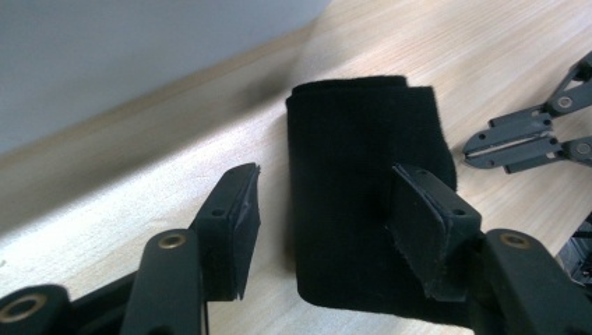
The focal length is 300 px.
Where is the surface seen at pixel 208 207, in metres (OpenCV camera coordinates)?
(-0.022, 0.010, 0.077)

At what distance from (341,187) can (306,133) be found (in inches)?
0.87

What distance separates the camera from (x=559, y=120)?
215mm

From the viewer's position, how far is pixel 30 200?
0.351ft

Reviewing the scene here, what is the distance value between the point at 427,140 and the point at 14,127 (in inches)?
4.93

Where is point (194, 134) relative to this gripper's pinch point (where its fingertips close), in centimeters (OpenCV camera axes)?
(-5.3, -2.2, 1.6)

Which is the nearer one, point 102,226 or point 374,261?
point 374,261

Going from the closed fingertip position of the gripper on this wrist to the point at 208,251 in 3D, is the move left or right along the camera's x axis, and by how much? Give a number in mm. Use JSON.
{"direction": "left", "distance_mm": 30}

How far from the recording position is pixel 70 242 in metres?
0.109

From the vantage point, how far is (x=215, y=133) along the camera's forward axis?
133 millimetres

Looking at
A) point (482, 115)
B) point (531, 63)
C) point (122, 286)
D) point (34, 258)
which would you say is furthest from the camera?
point (531, 63)

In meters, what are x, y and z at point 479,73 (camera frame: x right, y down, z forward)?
(0.119, -0.061, 0.196)

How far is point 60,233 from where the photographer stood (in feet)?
0.356

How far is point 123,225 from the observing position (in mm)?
116

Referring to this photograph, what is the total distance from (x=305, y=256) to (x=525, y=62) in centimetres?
22.1

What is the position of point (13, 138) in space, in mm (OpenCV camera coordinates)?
(-89, -9, 94)

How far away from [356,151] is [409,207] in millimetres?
25

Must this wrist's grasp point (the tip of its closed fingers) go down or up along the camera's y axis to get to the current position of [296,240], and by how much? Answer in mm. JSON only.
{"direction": "down", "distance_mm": 18}

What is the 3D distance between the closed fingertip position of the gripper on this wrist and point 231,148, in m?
0.046

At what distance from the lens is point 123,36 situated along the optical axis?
7.5cm

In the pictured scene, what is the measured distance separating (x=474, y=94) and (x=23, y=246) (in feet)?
0.778

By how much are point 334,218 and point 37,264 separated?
105 millimetres

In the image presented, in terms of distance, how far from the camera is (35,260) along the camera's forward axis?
10.5 centimetres

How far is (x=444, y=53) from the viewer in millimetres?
187

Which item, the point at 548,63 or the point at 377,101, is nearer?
the point at 377,101

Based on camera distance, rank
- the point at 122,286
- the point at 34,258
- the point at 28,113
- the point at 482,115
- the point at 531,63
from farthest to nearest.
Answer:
the point at 531,63, the point at 482,115, the point at 34,258, the point at 28,113, the point at 122,286

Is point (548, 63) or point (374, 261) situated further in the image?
point (548, 63)
